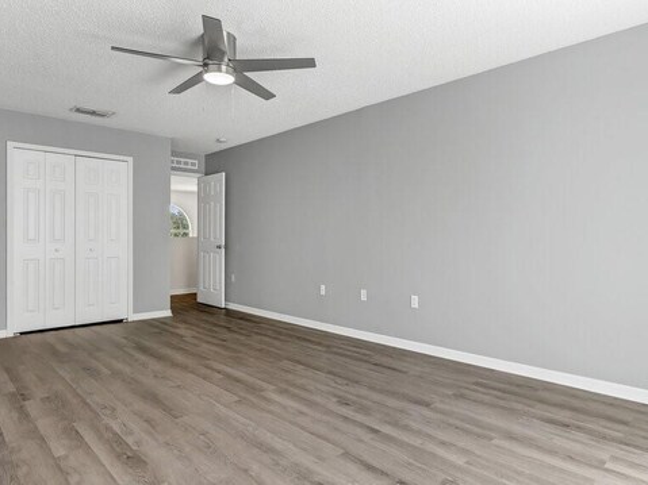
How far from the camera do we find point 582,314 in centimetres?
334

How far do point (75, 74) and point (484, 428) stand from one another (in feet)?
14.5

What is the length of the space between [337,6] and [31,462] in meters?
3.18

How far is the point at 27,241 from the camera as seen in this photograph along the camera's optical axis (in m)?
5.00

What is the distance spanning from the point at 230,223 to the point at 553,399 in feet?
17.0

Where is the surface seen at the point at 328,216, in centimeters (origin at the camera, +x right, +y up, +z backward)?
(5, 33, -537)

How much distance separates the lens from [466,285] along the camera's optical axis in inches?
158

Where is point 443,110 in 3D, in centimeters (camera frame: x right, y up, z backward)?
(117, 130, -418)

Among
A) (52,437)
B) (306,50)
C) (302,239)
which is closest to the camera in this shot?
(52,437)

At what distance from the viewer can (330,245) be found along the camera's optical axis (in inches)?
210

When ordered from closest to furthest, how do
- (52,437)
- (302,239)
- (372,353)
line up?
(52,437), (372,353), (302,239)

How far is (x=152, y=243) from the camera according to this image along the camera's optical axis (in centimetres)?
607

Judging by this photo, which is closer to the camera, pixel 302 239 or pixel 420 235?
pixel 420 235

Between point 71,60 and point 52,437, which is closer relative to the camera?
point 52,437

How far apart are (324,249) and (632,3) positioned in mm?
3695

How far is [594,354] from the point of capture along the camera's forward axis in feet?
10.8

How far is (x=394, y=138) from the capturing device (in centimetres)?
461

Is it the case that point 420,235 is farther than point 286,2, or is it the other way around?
point 420,235

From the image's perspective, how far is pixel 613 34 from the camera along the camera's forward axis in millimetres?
3202

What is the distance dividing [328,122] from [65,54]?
2902 millimetres

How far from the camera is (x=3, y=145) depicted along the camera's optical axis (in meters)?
4.84

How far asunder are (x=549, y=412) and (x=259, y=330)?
3352 mm

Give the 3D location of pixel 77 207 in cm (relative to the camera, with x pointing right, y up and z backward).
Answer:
(-319, 46, -538)
